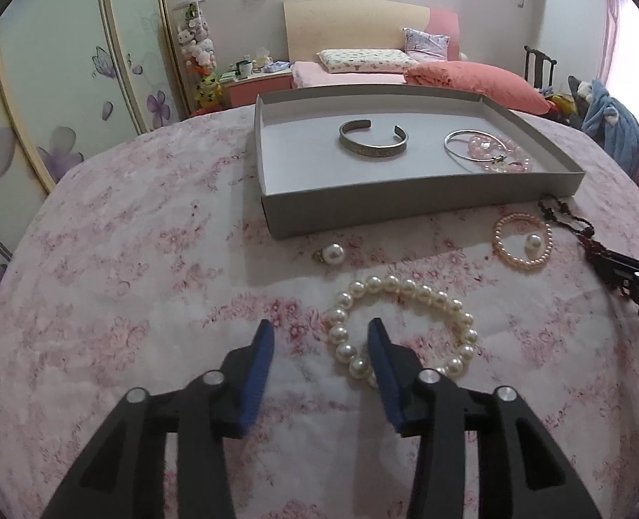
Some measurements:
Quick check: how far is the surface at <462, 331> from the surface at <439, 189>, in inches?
Looks like 3.5in.

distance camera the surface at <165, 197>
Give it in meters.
Around 0.208m.

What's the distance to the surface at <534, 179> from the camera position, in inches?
Around 6.4in.

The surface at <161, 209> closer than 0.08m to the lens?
no

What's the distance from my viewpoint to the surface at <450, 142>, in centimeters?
Roughly 24.6cm from the viewpoint.

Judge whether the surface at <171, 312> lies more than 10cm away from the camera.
yes

